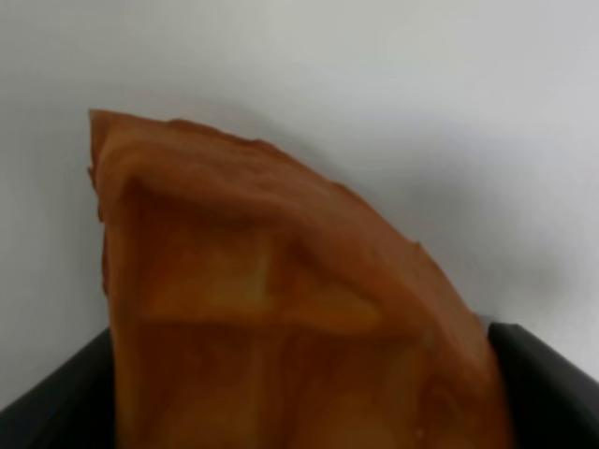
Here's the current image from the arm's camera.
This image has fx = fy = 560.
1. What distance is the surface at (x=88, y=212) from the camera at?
0.123 m, roughly.
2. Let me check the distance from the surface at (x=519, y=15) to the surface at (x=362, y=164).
I get 0.046 m.
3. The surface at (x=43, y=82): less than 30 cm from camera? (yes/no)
Yes
